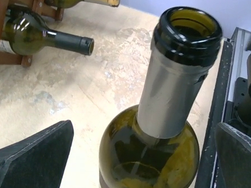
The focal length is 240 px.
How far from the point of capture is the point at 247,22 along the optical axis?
0.594 m

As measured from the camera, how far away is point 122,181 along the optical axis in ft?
0.523

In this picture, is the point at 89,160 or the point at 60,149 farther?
the point at 89,160

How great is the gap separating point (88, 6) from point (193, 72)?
573 millimetres

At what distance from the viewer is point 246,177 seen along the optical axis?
3.70 inches

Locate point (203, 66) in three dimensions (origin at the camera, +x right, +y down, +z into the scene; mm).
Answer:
(33, -12, 99)

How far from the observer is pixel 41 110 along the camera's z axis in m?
0.413

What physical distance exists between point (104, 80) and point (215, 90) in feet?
0.725

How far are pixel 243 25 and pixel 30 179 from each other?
646mm

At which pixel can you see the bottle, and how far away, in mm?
[155, 165], 152 mm

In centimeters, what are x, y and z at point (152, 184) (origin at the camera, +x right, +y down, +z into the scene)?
(1.7, 5.7, 15.5)

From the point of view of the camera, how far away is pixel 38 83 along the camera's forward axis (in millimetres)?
450

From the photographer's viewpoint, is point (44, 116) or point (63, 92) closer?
point (44, 116)

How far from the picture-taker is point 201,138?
0.400 m

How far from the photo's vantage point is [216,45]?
9.6 cm

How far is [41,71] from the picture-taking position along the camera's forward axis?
0.467 metres

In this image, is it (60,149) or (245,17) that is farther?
(245,17)

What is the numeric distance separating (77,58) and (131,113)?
35.5 cm
